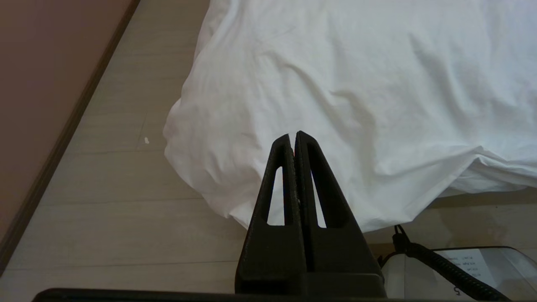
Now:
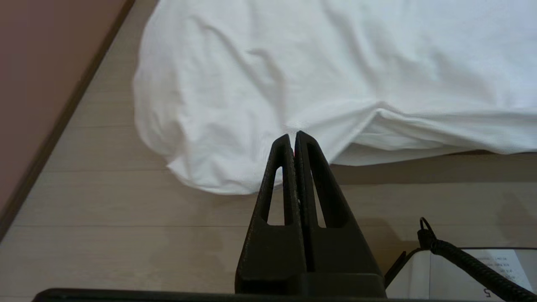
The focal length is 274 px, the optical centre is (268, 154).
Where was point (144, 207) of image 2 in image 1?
[159, 242]
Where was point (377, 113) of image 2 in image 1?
[476, 159]
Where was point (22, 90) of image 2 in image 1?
[16, 114]
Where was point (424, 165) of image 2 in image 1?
hidden
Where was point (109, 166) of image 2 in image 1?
[115, 196]
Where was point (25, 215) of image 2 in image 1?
[19, 256]
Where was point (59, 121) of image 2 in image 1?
[54, 146]
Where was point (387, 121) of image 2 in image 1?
[483, 166]
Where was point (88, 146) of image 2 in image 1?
[89, 174]
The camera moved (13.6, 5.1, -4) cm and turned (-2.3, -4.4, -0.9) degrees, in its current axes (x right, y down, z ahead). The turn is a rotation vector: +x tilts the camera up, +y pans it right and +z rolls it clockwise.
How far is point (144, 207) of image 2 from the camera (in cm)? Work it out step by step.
Match in image 1: (159, 242)
Lens distortion: small
With the camera's turn undone = (159, 242) rotated by (2.3, 4.4, 0.9) degrees = (183, 226)
Parallax in x = 183 - 144 = 39 px
Pixels from centre = 183 - 268 = -85 px
Depth = (focal length * move right - pixels from centre * move ahead) / parallax = (274 * 13.6 - (-85) * (-4)) / 39 = (3726.4 - 340) / 39 = 3386.4 / 39 = 86.8 cm
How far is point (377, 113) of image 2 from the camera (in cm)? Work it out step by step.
Match in image 1: (476, 159)
Lens distortion: small
With the camera's turn undone = (476, 159) rotated by (2.3, 4.4, 0.9) degrees = (511, 152)
Parallax in x = 511 - 377 = 134 px
Pixels from centre = 511 - 268 = 243 px
Depth = (focal length * move right - pixels from centre * move ahead) / parallax = (274 * 13.6 - 243 * (-4)) / 134 = (3726.4 - (-972)) / 134 = 4698.4 / 134 = 35.1 cm
